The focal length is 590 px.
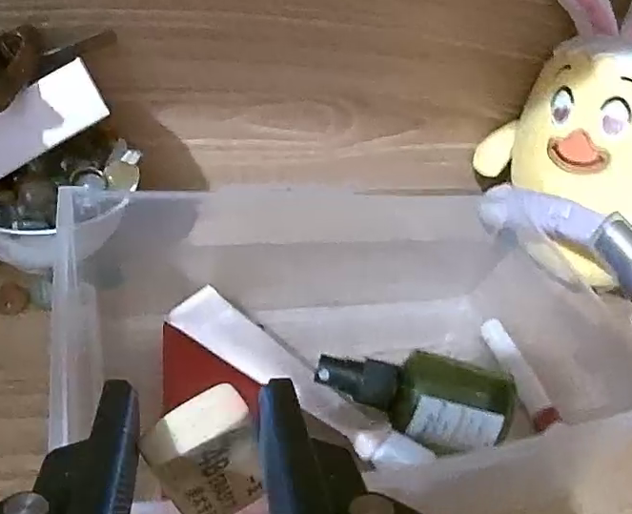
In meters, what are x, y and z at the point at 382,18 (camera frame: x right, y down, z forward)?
(0.050, -0.161, 0.377)

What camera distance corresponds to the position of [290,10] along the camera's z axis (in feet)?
1.146

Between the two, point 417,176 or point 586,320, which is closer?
point 586,320

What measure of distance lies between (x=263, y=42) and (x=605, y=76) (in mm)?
235

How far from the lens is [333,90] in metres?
0.396

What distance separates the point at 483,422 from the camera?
0.826 ft

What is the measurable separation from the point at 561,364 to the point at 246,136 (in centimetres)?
25.0

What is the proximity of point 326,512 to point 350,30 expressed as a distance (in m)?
0.350

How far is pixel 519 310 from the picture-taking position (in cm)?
34.1

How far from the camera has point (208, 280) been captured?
30.5cm

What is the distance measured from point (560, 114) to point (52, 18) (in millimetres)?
339

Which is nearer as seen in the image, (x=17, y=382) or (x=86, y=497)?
(x=86, y=497)

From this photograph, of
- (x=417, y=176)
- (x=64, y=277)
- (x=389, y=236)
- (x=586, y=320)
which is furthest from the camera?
(x=417, y=176)

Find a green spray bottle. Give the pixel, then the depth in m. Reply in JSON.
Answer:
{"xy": [440, 401], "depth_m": 0.252}

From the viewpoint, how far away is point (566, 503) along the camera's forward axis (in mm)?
266

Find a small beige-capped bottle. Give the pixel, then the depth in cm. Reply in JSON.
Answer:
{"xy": [206, 463], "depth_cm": 12.2}

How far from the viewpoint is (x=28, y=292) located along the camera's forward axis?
0.959 feet

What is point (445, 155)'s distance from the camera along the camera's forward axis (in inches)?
18.50

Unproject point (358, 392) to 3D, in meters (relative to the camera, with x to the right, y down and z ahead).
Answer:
(0.021, 0.062, 0.265)

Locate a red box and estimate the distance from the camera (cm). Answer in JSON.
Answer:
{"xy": [201, 358], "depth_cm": 27.3}
